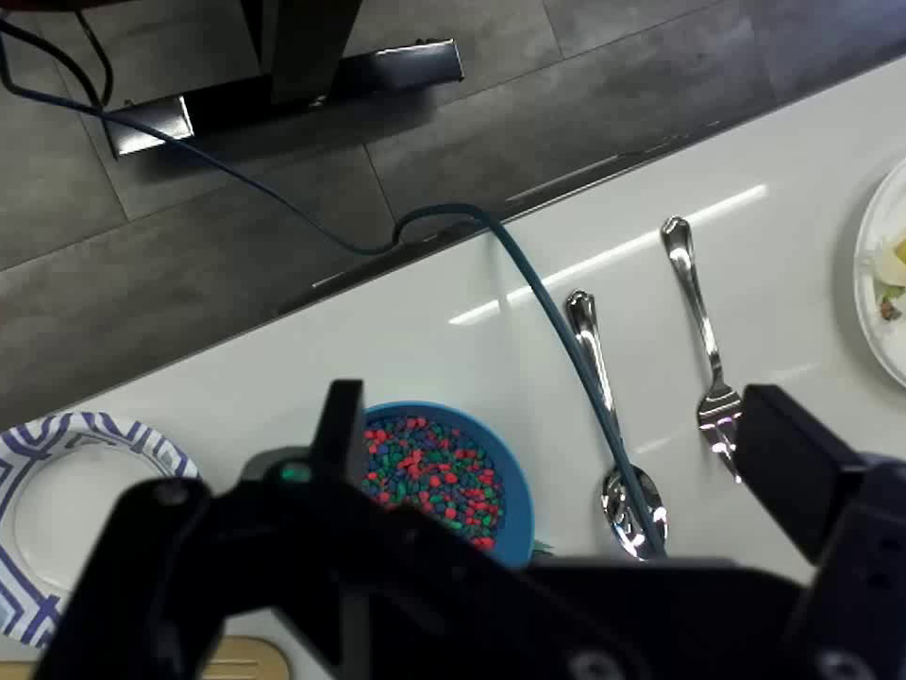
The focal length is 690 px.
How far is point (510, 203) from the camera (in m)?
1.424
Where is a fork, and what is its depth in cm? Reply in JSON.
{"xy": [702, 330], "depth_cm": 55.3}
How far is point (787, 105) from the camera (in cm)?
56.3
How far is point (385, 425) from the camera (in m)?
0.458
